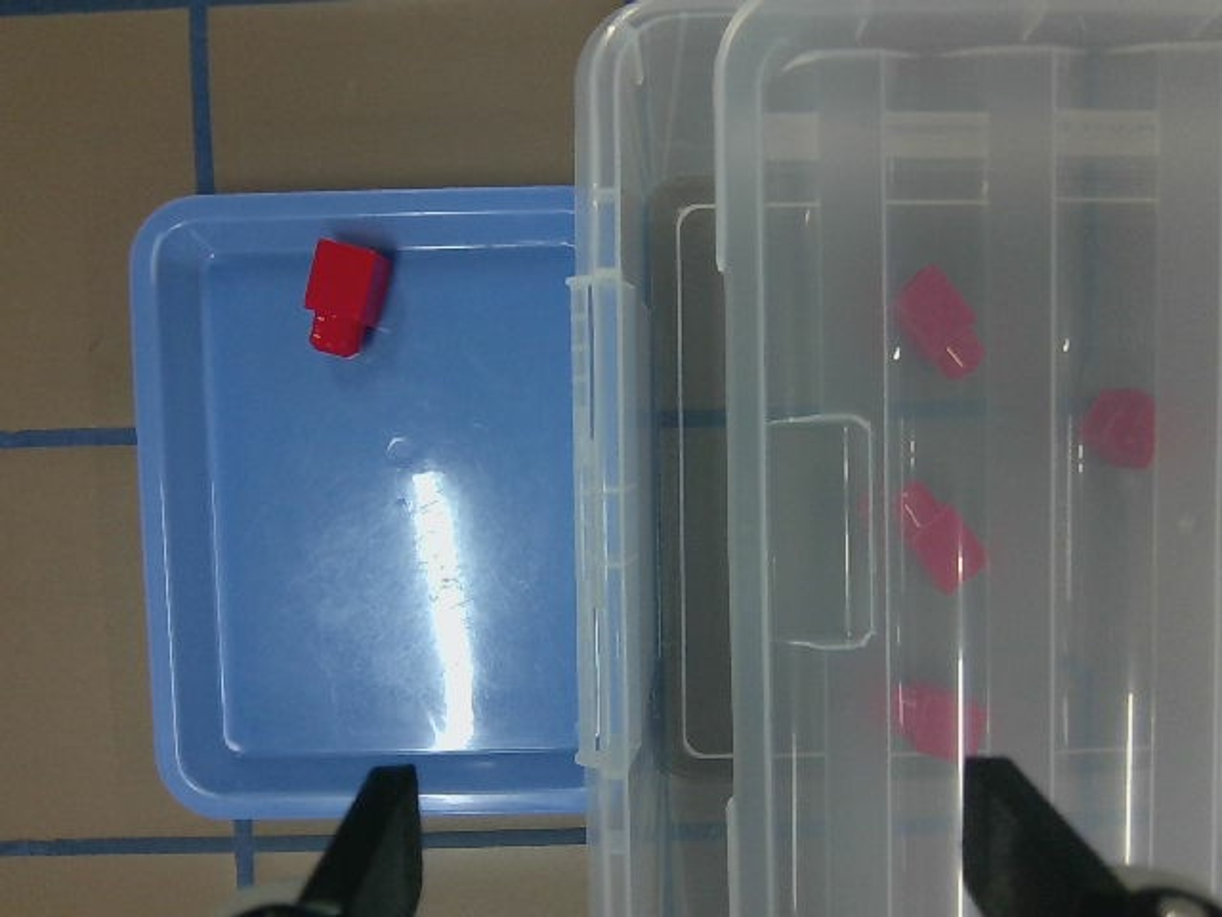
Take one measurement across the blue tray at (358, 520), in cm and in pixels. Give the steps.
Actual span ≈ 31.9 cm
Edge pixels: (350, 193), (362, 774)
Span in the image = √((362 − 350)² + (774 − 193)²) = 581 px
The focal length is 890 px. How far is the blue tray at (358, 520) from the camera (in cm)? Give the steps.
Distance from the camera = focal length × actual span / span in the image = 890 × 31.9 / 581 = 48.9 cm
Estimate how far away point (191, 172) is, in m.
0.49
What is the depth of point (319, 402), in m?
0.49
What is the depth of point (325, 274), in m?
0.46
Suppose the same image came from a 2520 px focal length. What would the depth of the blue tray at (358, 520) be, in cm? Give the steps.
Distance from the camera = focal length × actual span / span in the image = 2520 × 31.9 / 581 = 138.4 cm
